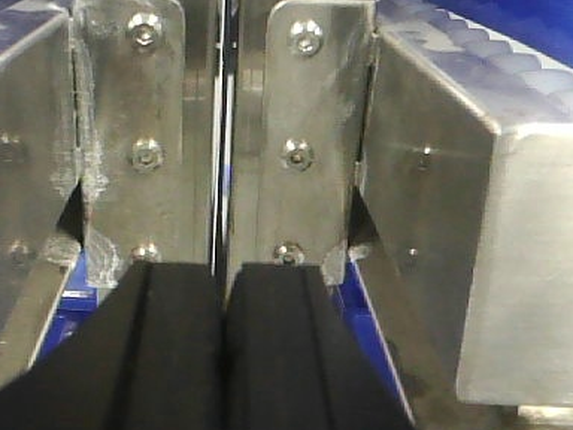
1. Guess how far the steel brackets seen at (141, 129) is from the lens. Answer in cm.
26.8 cm
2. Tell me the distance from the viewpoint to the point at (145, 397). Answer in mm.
76 mm
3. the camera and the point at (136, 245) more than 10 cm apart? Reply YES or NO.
YES
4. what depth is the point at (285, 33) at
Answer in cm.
25.8 cm
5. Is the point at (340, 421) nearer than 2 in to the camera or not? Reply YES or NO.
NO
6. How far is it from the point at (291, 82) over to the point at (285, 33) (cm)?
1.9 cm
